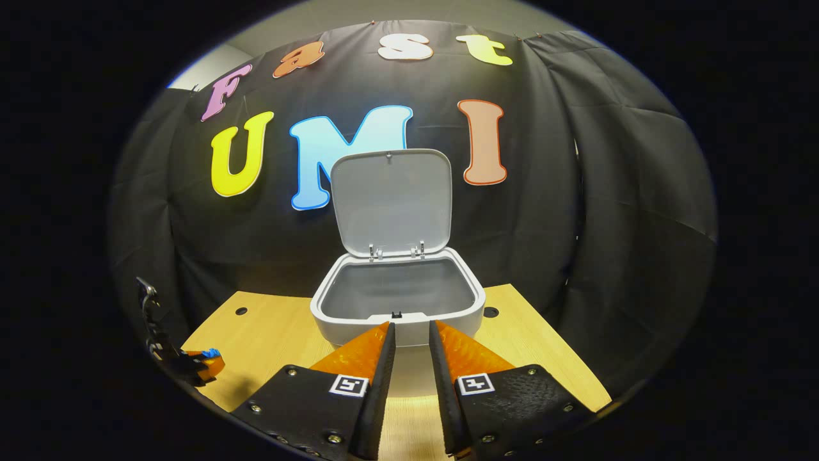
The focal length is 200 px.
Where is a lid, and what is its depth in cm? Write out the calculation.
Position in the image: (391, 202)
Edges: (334, 208), (452, 199)
Size in pixels = sqrt((452 - 334)**2 + (208 - 199)**2) = 118 px
True size ~ 19.2 cm
Depth = focal length * true size / size in pixels = 200 * 19.2 / 118 = 32.5 cm
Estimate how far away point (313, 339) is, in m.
0.438
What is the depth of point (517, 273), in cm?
64.6
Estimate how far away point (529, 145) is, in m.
0.511
